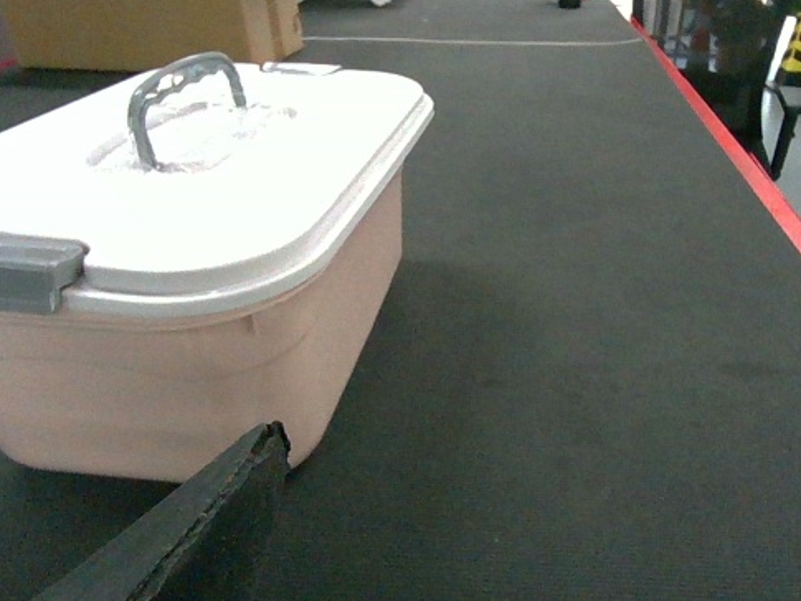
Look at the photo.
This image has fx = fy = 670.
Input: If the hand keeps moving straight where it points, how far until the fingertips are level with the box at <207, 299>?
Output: Approximately 5.8 inches.
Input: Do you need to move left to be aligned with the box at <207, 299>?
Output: yep
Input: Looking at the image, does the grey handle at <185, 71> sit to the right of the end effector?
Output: nope
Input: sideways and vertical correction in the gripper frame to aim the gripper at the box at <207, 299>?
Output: Move the gripper 4.8 inches left and 2.5 inches down.
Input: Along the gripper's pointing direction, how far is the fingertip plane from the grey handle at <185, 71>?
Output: That'd be 12.6 inches.
